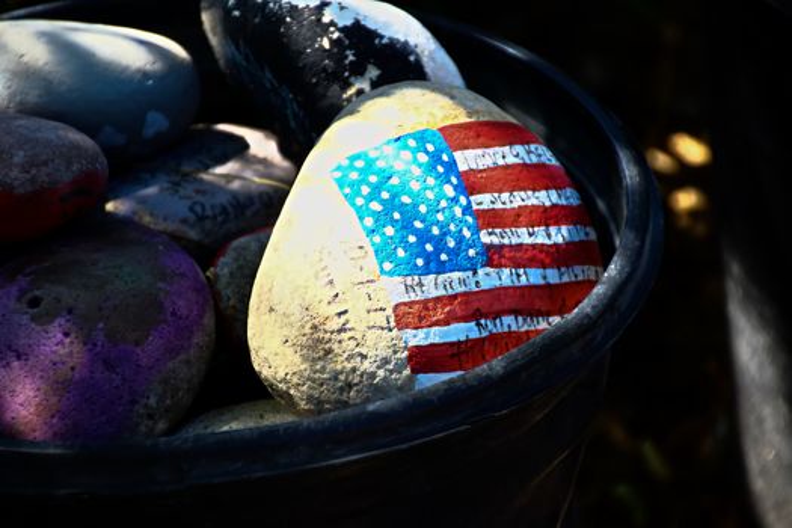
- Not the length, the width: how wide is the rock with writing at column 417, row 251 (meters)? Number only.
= 0.133
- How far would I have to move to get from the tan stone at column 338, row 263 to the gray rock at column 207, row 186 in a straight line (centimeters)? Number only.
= 13.6
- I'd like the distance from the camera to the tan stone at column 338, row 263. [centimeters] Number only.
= 58.5
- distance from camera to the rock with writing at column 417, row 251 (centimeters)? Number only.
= 58.7
